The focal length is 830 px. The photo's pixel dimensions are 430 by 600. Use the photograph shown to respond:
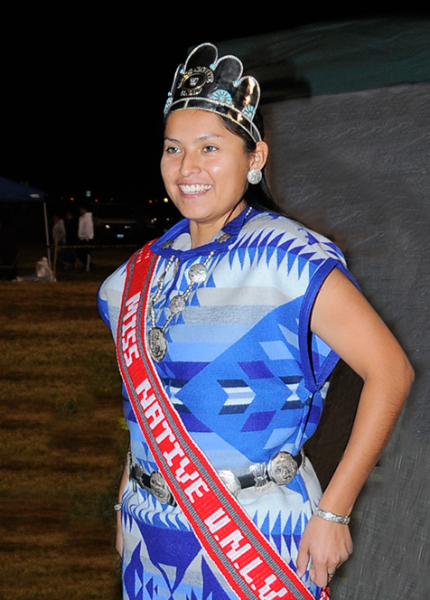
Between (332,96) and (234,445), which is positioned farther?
(332,96)

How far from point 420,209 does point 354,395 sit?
637mm

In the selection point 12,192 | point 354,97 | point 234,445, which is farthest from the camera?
point 12,192

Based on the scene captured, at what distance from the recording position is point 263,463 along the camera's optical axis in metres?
1.58

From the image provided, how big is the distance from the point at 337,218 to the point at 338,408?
1.96 ft

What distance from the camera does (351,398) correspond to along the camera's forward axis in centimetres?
258

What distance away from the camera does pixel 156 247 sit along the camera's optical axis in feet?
6.12

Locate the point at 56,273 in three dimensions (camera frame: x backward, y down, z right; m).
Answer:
(-16.80, -0.54, -3.23)

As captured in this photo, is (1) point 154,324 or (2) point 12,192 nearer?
(1) point 154,324

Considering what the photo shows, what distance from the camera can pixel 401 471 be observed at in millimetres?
2357

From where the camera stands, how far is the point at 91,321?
10229 mm

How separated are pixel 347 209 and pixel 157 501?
113 centimetres

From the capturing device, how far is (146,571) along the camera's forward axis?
5.58 feet

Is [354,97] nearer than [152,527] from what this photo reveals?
No

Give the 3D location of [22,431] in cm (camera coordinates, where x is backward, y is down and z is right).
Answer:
(-597, 95, -140)

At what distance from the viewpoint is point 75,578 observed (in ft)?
13.0

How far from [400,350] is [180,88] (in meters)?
0.72

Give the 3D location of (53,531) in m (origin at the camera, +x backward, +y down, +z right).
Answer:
(-4.44, 1.25, -0.87)

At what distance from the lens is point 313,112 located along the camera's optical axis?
2.45 m

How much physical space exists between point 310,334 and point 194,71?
61cm

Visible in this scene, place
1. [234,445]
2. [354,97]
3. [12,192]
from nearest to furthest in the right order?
[234,445] → [354,97] → [12,192]

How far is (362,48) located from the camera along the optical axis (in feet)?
7.52

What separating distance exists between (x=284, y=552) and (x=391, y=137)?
1226mm
